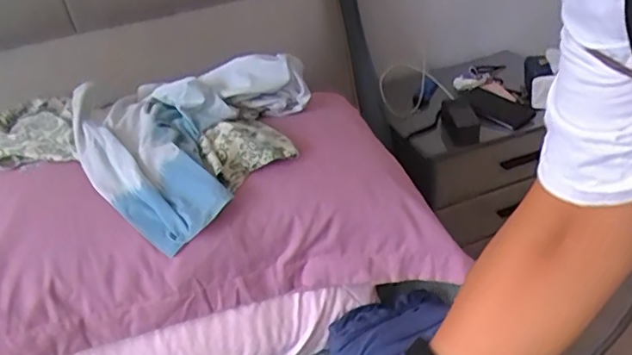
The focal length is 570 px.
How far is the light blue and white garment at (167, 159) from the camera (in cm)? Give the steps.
Edges: (72, 98), (310, 98)
Physical size ≈ 34.9 cm
Apparent size = 310 − 72 = 238 px
Distance = focal length × physical size / apparent size = 570 × 34.9 / 238 = 83.6 cm
